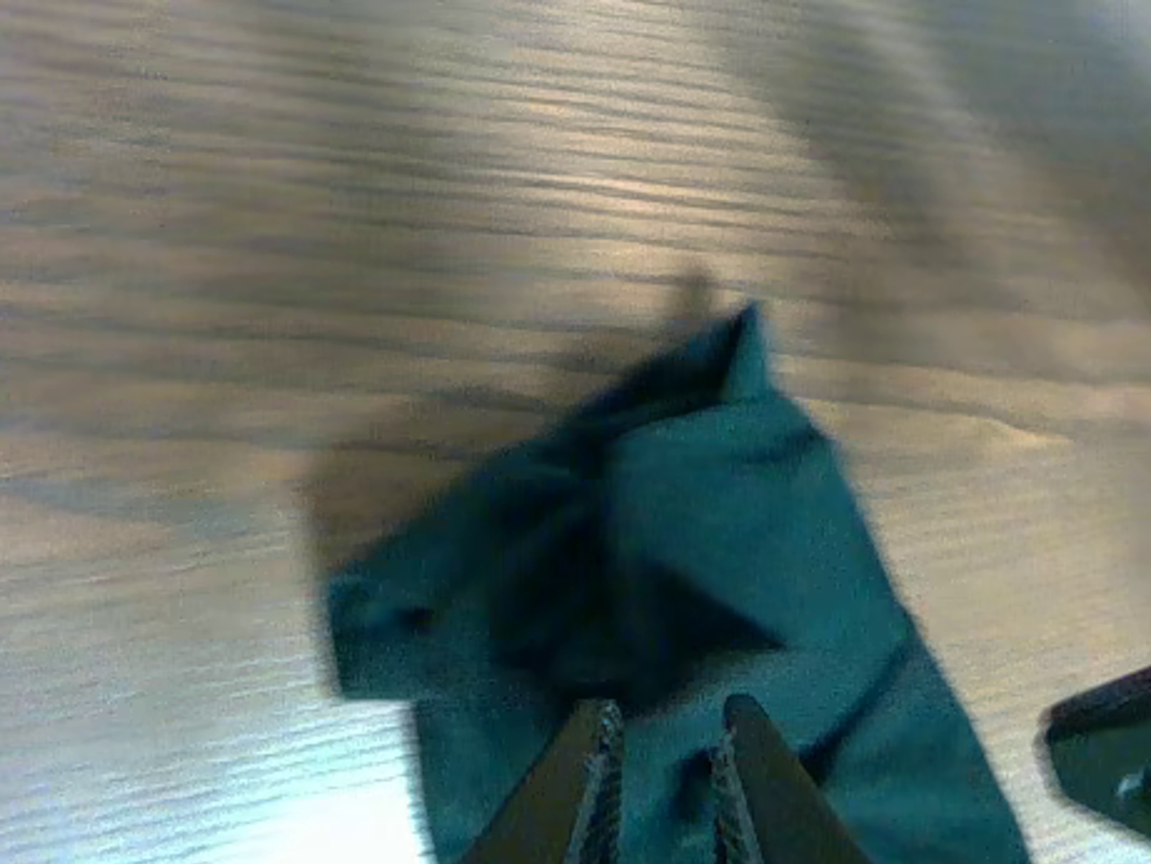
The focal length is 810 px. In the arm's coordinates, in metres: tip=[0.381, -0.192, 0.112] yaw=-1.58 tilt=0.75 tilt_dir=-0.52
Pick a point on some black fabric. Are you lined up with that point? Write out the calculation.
Black fabric: at (640, 570)
Spot straight below the gripper: (458, 663)
Gap right in the image ≈ 0.046 m
Gap up in the image ≈ 0.023 m
Image right, in the arm's axes = (cos(yaw), sin(yaw)) = (cos(-1.58), sin(-1.58)) = (-0.009, -1.000)
Image up, in the arm's axes = (-sin(yaw), cos(yaw)) = (1.000, -0.009)
Move = gap right × image right + gap up × image up = 0.046 × (-0.009, -1.000) + 0.023 × (1.000, -0.009) = (0.023, -0.046) m
Goal = tip + move = (0.381, -0.192) + (0.023, -0.046) = (0.404, -0.238) m
Length of the move = √(0.023² + (-0.046)²) = 0.051 m
Lined up (within 0.02 m)? 0.051 ≥ 0.02, so no
